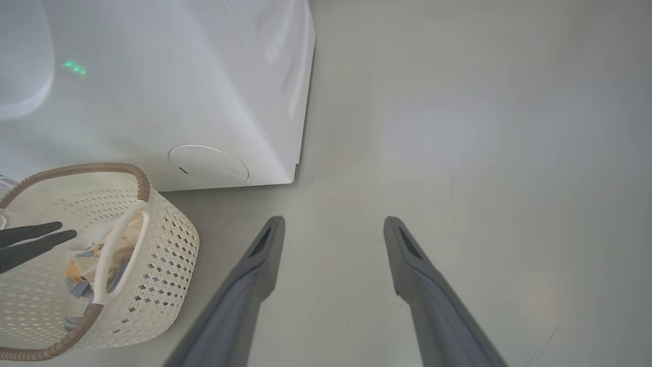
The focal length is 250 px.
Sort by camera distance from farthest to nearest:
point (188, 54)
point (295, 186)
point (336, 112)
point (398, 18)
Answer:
point (398, 18), point (336, 112), point (295, 186), point (188, 54)

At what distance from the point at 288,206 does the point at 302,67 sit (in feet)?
0.836

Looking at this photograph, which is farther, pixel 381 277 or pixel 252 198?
pixel 252 198

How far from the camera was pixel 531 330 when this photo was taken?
25.9 centimetres

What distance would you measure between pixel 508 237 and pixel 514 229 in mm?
14

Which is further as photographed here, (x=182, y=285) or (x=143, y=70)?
(x=182, y=285)

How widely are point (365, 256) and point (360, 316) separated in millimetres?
73

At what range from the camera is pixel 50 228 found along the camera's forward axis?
367 millimetres

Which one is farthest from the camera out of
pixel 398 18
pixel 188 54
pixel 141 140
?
pixel 398 18

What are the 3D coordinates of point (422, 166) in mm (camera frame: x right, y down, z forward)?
(145, -22, 376)

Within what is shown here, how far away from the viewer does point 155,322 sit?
0.955 ft

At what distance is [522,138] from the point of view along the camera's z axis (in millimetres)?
363

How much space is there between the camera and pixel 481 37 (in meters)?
0.480

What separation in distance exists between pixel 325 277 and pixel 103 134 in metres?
0.332

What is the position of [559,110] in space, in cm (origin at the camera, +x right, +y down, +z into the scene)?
(36.1, -11.0, 37.1)

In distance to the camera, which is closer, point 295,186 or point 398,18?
point 295,186

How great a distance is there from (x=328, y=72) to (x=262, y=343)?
49.2cm

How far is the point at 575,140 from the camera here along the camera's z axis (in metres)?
0.344

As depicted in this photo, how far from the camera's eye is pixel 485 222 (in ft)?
1.052

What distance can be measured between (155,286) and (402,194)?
0.338 metres

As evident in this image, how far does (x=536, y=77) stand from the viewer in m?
0.409

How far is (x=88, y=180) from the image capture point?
34.3cm

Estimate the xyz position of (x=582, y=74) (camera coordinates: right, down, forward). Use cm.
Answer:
(42.8, -17.9, 39.2)
